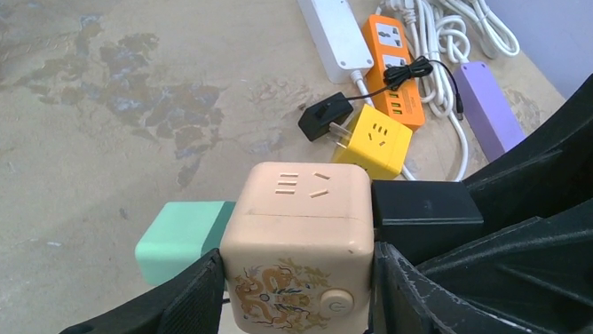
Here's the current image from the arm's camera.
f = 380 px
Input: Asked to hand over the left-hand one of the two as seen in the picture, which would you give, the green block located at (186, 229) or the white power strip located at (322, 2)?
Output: The green block
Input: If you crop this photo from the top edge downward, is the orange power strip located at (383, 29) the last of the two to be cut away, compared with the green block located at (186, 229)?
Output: No
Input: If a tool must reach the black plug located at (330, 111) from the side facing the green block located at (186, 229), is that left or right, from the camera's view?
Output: Left
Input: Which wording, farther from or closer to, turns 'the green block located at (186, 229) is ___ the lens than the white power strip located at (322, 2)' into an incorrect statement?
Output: Farther from
